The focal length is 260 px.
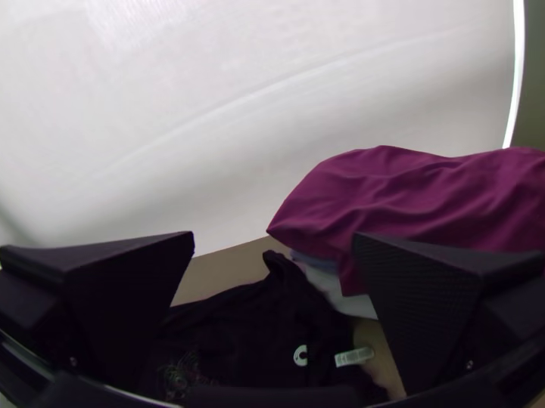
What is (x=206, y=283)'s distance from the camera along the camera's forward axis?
1.456 ft

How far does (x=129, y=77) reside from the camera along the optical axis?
0.298 meters

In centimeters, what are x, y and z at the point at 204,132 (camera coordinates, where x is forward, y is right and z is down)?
(38.4, -10.6, -10.9)

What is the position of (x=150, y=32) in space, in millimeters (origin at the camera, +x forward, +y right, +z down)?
(261, -165, -222)

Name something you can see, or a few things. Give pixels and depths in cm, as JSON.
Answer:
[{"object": "shirt", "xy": [243, 339], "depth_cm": 33.7}]

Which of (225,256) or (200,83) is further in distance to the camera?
(225,256)

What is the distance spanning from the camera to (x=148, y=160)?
1.316ft

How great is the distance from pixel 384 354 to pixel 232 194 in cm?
36.5

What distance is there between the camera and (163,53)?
0.286 meters

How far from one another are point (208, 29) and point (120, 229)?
0.445 meters

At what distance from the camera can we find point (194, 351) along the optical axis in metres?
0.344

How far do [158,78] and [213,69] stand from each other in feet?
0.264

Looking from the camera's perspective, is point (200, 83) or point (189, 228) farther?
point (189, 228)

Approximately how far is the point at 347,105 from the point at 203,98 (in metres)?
0.226

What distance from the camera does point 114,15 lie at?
229 millimetres

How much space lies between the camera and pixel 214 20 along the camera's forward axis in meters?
0.268

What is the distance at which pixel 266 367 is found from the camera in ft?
0.991

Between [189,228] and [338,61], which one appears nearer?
[338,61]
